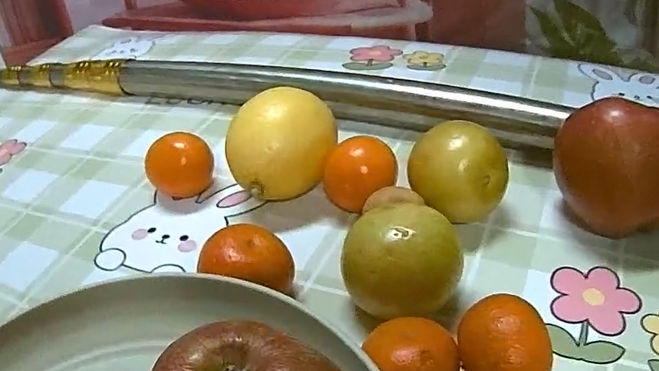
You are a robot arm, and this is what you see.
Query: Which side of the yellow-green fruit seen at 403,260 would I tap, right or left as seen in the image, to move it closer to the larger yellow fruit seen at 280,139?
Result: right
Query: Once the picture is given a quarter turn to the right, is the yellow-green fruit seen at 403,260 positioned higher or lower than the larger yellow fruit seen at 280,139?
Result: lower
